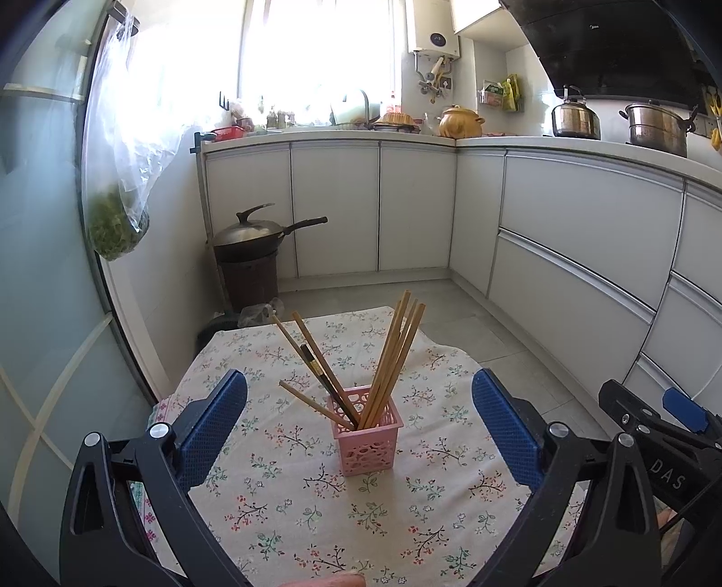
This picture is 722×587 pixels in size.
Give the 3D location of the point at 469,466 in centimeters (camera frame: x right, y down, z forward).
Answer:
(15.2, 23.9, 31.6)

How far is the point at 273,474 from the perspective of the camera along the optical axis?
30.8cm

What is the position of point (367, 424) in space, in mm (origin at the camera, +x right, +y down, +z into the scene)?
(7, 159, 317)

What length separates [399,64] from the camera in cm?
138.6

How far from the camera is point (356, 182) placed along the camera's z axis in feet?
3.962

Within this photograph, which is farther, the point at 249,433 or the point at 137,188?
the point at 249,433

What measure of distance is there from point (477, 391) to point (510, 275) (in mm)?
1041

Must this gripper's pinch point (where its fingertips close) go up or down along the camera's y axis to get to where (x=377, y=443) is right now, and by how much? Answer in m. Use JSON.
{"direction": "down", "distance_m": 0.140}

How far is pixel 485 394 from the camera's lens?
9.9 cm

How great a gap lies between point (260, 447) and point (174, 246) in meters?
0.760

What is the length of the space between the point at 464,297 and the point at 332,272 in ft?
2.236

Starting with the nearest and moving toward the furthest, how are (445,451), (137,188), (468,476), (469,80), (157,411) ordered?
(137,188) < (468,476) < (445,451) < (157,411) < (469,80)

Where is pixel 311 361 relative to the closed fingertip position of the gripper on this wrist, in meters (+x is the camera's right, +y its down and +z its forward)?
(-0.059, 0.044, 0.189)

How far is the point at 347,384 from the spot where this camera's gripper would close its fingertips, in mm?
364

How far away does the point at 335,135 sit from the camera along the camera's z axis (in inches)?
42.91

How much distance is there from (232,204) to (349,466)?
118.3 centimetres

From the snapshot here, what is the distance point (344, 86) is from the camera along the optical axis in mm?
1483

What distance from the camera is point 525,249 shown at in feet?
2.880

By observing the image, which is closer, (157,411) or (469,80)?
(157,411)

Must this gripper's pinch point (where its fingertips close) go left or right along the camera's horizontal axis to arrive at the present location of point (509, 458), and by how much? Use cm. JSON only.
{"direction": "right", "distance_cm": 5.1}

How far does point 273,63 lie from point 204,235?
1.351m

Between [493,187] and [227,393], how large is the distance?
1.192 meters

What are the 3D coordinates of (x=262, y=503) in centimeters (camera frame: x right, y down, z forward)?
(-12.5, 26.5, 26.5)

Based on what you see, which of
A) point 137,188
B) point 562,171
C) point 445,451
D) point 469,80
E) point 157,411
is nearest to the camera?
point 137,188

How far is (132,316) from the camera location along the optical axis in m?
0.387

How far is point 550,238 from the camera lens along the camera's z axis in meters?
0.746

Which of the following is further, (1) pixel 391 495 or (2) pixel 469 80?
(2) pixel 469 80
